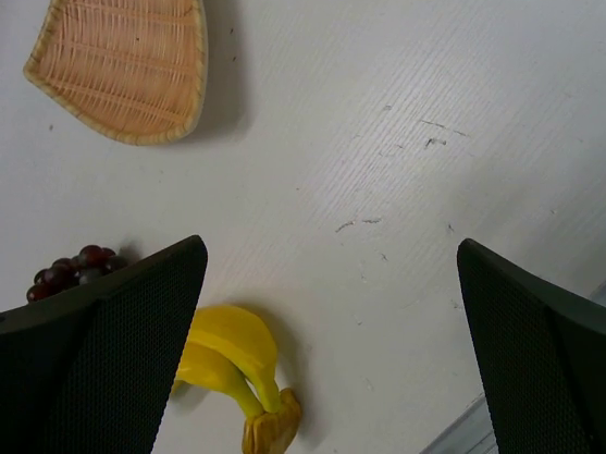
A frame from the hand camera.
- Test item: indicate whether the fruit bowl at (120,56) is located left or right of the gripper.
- Left
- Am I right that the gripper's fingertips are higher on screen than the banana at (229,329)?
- Yes
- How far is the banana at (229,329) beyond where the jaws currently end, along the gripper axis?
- 3.7 cm
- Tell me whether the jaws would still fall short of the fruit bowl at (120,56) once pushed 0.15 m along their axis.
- Yes
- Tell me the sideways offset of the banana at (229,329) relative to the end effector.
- Left: 7.9 cm
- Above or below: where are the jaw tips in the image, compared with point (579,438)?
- Above
